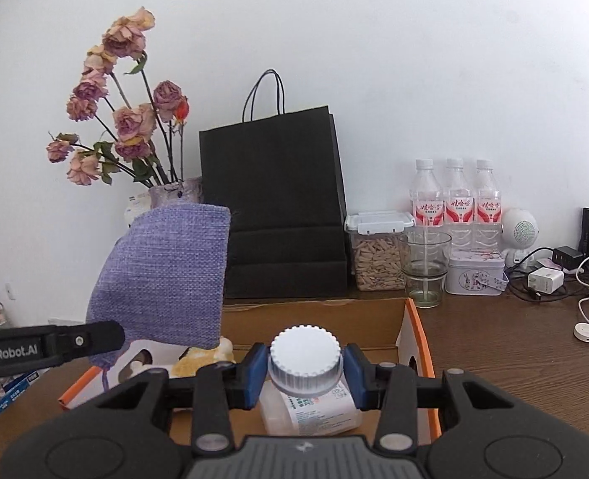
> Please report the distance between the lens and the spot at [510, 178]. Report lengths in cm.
52.7 centimetres.
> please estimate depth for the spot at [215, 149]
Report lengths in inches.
21.9 inches.
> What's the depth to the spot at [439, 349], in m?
0.345 metres.
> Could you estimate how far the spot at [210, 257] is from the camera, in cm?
17.5 centimetres.
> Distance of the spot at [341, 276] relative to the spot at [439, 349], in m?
0.230 metres.
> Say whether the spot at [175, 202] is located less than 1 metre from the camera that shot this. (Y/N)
Y.
